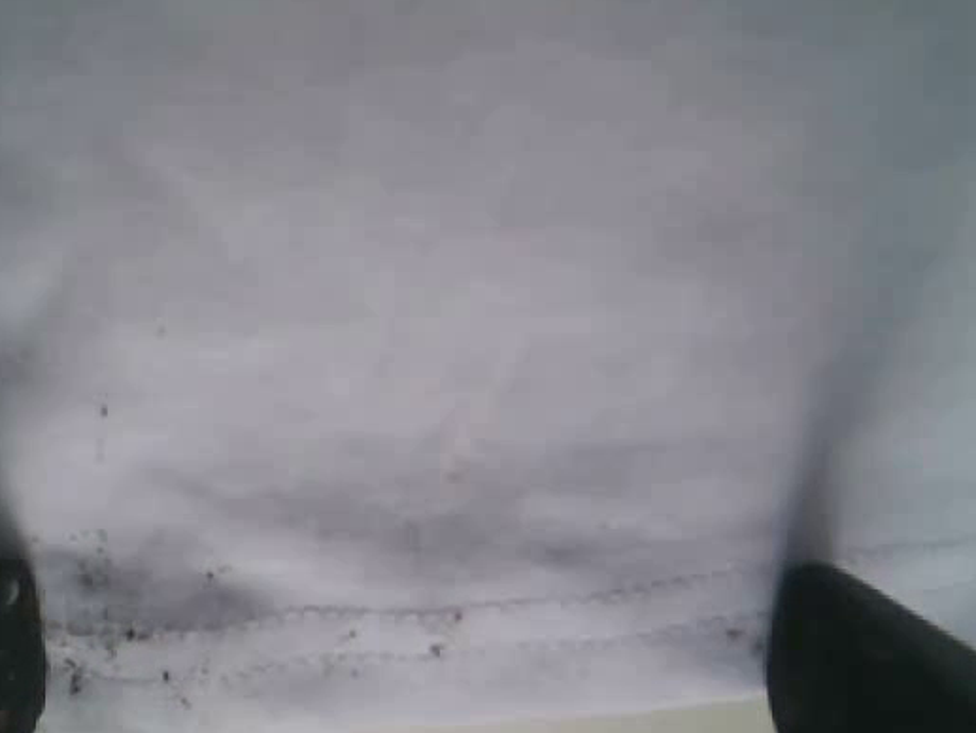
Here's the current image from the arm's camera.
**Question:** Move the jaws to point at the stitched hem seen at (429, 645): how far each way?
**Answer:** 0.4 centimeters to the right / 0.5 centimeters down.

